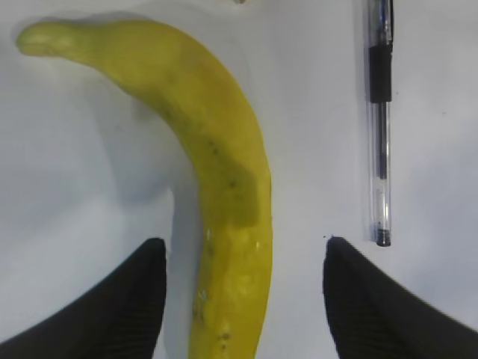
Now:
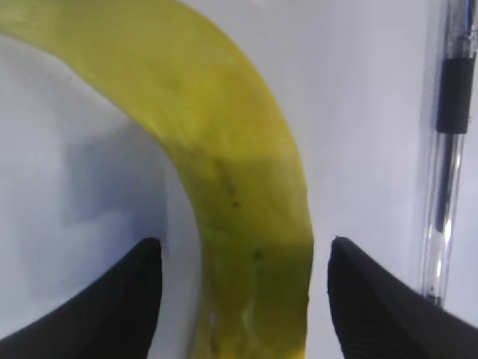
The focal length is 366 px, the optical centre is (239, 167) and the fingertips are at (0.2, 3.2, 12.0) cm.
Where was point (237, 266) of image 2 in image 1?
[218, 194]
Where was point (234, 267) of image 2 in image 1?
[216, 195]
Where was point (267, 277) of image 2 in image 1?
[238, 200]
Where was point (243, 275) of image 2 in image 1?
[222, 200]
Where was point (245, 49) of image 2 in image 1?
[217, 53]
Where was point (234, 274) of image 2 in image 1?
[217, 199]
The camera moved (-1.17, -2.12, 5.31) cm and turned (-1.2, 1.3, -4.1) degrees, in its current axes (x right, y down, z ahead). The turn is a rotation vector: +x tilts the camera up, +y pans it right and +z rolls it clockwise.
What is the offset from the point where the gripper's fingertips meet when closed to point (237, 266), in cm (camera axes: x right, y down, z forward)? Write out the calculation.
In image 1: (218, 194)
Lens distortion: small
Without the rotation = (218, 194) rotated by (1.2, -1.3, 4.1) degrees = (208, 184)
Shift in y = 184 - 266 = -82 px
Pixels from centre = 184 - 167 = 17 px
Depth = (focal length × move down - pixels from centre × move ahead) / shift = (366 × (-2.12) - 17 × 5.31) / (-82) = (-775.92 - 90.27) / (-82) = -866.19 / (-82) = 10.6 cm
Right of the camera = (x - centre x) × depth / focal length = (237 - 239) × 10.6 / 366 = -0.1 cm
Down from the camera = (y - centre y) × depth / focal length = (266 - 167) × 10.6 / 366 = 2.9 cm
Offset = (right, down, depth) - fingertips = (-0.1, 2.9, 10.6) - (0.2, 3.2, 12.0) = (-0.3, -0.3, -1.4) cm
Between the fingers? yes
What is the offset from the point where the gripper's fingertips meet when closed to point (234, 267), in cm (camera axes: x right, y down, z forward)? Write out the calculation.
In image 1: (216, 195)
Lens distortion: small
Without the rotation = (216, 195) rotated by (1.2, -1.3, 4.1) degrees = (206, 185)
Shift in y = 185 - 267 = -82 px
Pixels from centre = 185 - 167 = 18 px
Depth = (focal length × move down - pixels from centre × move ahead) / shift = (366 × (-2.12) - 18 × 5.31) / (-82) = (-775.92 - 95.58) / (-82) = -871.5 / (-82) = 10.6 cm
Right of the camera = (x - centre x) × depth / focal length = (234 - 239) × 10.6 / 366 = -0.1 cm
Down from the camera = (y - centre y) × depth / focal length = (267 - 167) × 10.6 / 366 = 2.9 cm
Offset = (right, down, depth) - fingertips = (-0.1, 2.9, 10.6) - (0.2, 3.2, 12.0) = (-0.3, -0.3, -1.4) cm
Between the fingers? yes
